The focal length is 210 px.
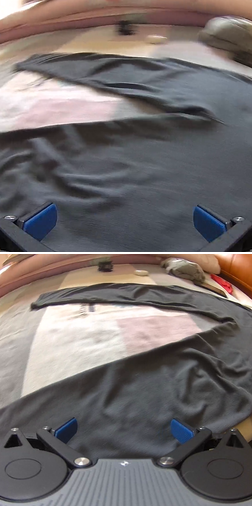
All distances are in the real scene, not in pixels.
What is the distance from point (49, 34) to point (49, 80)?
63.5cm

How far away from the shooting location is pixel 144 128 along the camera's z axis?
0.271 meters

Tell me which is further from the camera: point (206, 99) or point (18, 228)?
point (206, 99)

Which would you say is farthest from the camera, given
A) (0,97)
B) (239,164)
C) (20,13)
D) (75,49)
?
(20,13)

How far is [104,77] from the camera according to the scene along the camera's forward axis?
1.412ft

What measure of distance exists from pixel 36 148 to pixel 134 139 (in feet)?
0.425

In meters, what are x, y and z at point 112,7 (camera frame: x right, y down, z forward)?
(-0.059, -0.523, 0.828)

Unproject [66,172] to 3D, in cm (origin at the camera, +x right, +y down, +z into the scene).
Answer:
(-6.7, 5.1, 23.0)

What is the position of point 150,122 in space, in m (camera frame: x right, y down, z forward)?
(0.032, -0.005, 0.275)

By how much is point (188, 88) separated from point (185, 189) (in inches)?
8.21

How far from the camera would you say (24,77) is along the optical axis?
0.509 m

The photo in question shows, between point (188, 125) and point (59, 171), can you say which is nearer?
point (59, 171)

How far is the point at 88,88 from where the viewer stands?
1.324ft

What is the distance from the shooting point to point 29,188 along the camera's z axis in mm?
217

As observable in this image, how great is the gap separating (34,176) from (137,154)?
12.5 cm

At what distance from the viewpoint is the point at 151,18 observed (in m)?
0.818

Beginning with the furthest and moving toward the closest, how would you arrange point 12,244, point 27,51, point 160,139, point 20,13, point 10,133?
point 20,13 > point 27,51 > point 10,133 > point 160,139 > point 12,244

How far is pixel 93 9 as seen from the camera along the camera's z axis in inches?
33.64

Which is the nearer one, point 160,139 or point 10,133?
point 160,139

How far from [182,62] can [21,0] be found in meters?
2.500

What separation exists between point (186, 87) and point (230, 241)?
320 mm

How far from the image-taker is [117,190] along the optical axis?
0.678 feet

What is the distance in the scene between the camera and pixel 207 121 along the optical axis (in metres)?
0.270
